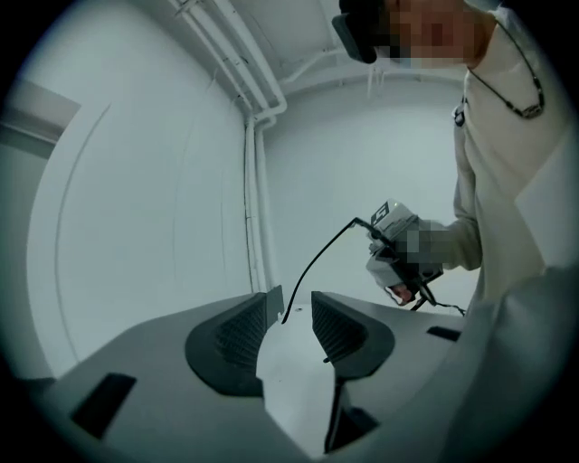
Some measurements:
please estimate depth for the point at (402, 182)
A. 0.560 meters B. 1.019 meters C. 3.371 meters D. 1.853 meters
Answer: B
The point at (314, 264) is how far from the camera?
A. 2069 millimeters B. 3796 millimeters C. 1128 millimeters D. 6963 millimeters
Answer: C
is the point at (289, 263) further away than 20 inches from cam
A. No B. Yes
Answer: B
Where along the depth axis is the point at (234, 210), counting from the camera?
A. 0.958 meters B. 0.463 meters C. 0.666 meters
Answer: A
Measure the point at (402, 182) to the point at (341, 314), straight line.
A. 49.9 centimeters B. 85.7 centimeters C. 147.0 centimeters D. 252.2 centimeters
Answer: C
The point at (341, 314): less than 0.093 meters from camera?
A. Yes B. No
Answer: A
